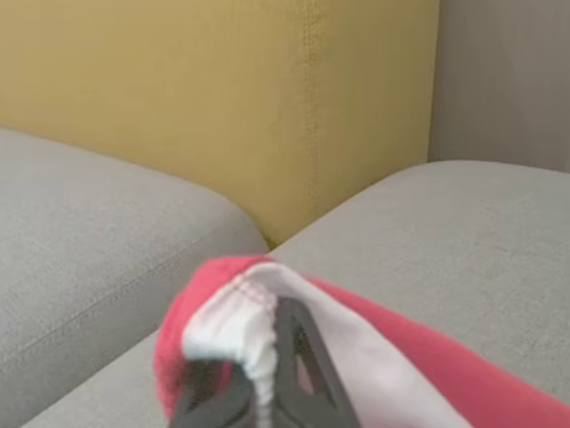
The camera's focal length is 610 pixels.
How do the spot at <448, 271> and the spot at <48, 171> compare, which is closer to the camera?
The spot at <448, 271>.
Give the depth of the spot at <500, 330> relative to the camera. (Unit: cm)
38.7 cm.
Report the depth value at the spot at <319, 210>. (Unit: cm)
73.5 cm.
How much distance separates the camera from the spot at <8, 27> in cm?
95.8 cm.
Of the spot at <401, 240> and the spot at <21, 161>, which one is farther from the camera?
The spot at <21, 161>.
